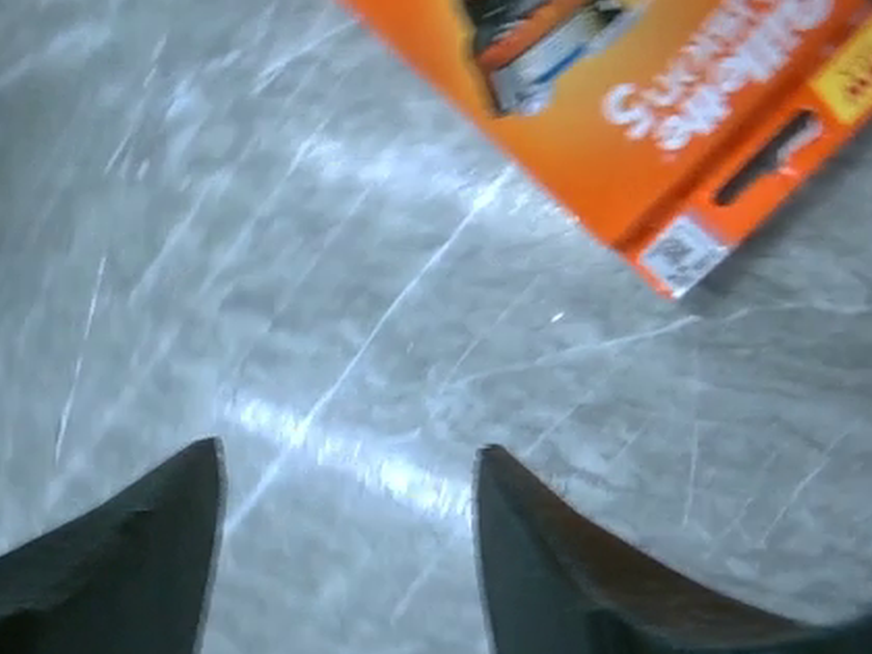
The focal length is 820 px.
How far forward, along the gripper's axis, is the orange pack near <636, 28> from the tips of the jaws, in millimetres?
about 159 mm
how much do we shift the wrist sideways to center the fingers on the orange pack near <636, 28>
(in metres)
right 0.085 m
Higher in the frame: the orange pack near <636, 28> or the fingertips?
the orange pack near <636, 28>
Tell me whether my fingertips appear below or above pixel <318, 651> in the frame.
above
